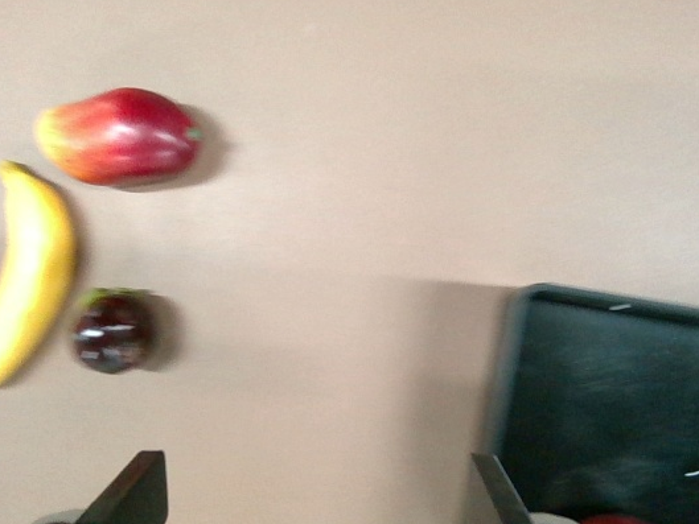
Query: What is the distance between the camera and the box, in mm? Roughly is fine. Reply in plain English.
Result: The box has a depth from the camera of 352 mm.
